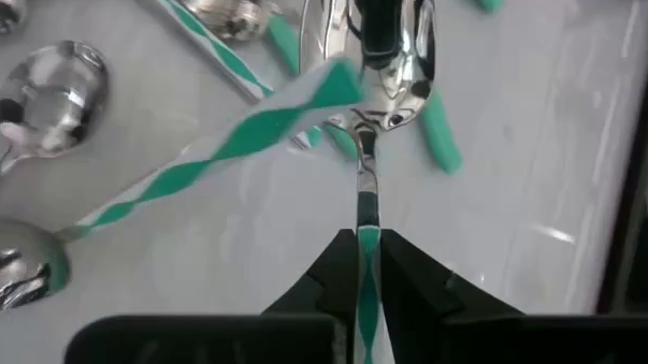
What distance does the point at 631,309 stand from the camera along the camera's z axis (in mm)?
396

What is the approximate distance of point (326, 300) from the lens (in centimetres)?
6.3

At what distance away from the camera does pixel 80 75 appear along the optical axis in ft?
0.52

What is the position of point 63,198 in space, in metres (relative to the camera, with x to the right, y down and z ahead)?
(-0.125, 0.008, 0.169)

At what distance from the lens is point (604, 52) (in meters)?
0.37

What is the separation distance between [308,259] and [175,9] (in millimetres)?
163

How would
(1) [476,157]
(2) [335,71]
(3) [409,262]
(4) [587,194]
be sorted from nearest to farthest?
(3) [409,262] < (2) [335,71] < (1) [476,157] < (4) [587,194]

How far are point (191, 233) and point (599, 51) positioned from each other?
1.465ft

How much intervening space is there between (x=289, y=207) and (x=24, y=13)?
0.16 m

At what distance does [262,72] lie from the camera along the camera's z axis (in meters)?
0.21

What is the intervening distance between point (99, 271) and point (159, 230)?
0.111ft

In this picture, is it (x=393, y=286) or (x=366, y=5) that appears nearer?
(x=393, y=286)

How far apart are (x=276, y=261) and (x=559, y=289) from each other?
327mm

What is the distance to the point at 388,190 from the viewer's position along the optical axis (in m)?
0.26

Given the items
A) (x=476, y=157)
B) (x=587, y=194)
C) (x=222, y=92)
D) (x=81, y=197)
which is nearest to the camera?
(x=81, y=197)

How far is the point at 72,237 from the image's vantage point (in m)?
0.17

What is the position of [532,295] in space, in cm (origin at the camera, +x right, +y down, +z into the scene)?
(21.2, 11.6, 34.5)

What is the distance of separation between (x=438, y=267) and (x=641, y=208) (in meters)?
0.48

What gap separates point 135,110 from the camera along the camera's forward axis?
0.592 feet

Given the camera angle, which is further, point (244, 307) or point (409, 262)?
point (244, 307)

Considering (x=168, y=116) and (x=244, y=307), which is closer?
(x=168, y=116)

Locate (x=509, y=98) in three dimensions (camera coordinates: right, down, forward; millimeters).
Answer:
(169, -76, 310)

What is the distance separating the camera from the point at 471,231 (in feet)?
0.98
